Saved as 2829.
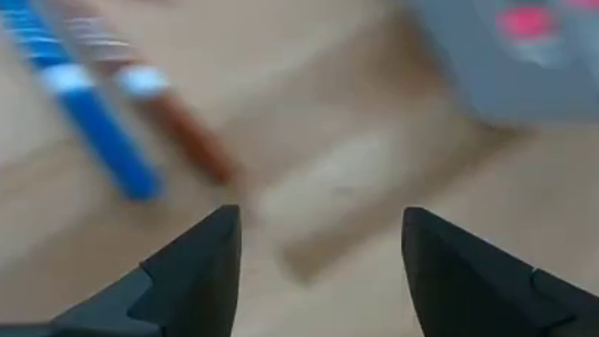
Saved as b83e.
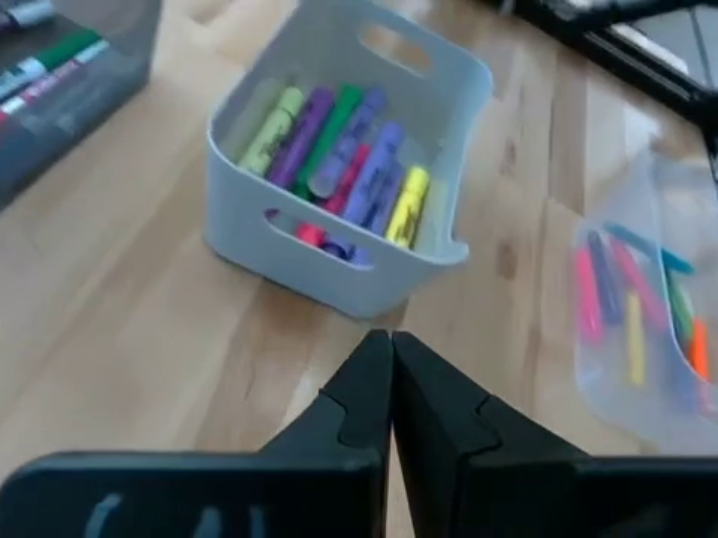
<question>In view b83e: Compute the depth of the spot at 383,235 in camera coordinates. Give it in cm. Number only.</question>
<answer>30.5</answer>
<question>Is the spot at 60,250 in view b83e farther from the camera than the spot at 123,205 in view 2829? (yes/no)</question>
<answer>yes</answer>
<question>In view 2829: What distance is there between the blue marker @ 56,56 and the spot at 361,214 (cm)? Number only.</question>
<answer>13.8</answer>
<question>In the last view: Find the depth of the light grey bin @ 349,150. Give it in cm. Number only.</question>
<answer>31.0</answer>
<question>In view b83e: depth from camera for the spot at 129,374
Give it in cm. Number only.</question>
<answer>22.5</answer>
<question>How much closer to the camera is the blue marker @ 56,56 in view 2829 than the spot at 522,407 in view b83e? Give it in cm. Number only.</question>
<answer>13.4</answer>
